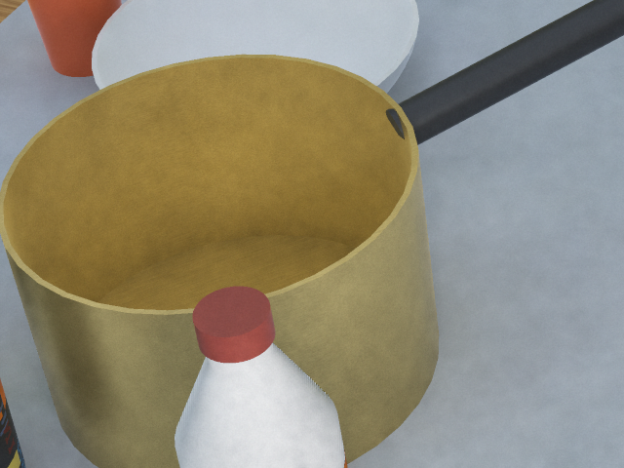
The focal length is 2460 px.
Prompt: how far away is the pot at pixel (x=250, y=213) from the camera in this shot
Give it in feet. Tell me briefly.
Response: 4.2 feet or so.

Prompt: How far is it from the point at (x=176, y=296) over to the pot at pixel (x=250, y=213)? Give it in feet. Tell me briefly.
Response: 0.2 feet or so.

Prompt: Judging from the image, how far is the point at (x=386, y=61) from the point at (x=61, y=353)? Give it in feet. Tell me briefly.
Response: roughly 1.1 feet

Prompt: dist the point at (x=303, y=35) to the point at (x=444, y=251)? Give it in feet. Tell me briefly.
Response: Somewhere around 0.7 feet.

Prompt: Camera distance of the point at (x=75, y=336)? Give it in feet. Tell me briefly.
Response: 3.6 feet or so.

